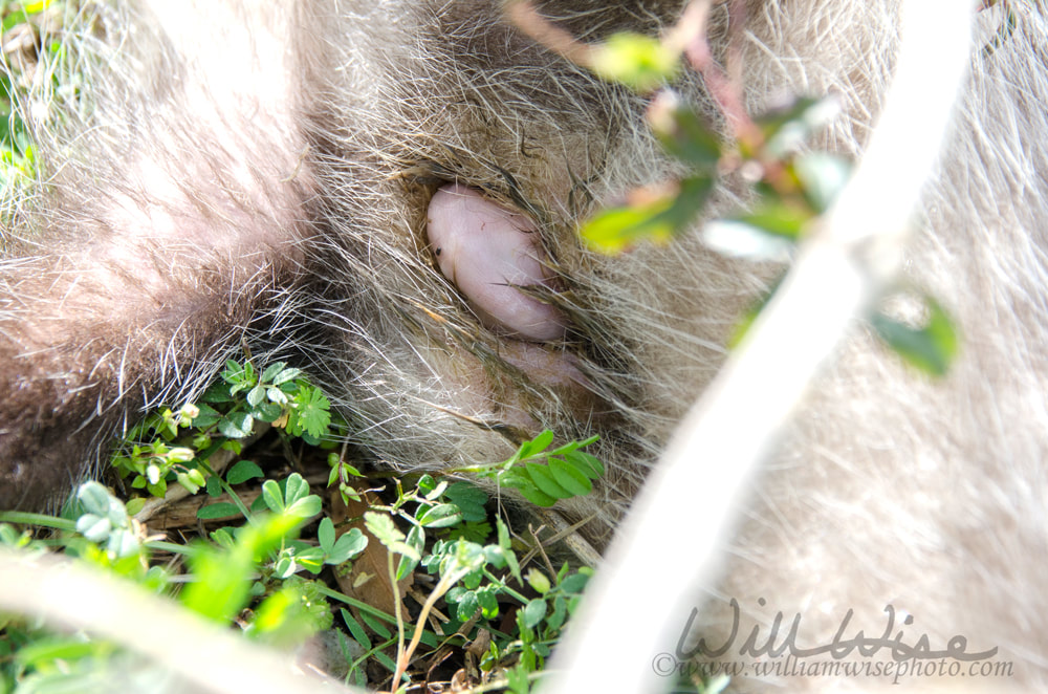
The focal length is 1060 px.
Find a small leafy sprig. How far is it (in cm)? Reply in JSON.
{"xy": [220, 429], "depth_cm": 24.4}
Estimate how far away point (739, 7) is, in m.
0.226
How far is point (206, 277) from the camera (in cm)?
24.4
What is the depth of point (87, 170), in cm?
25.8
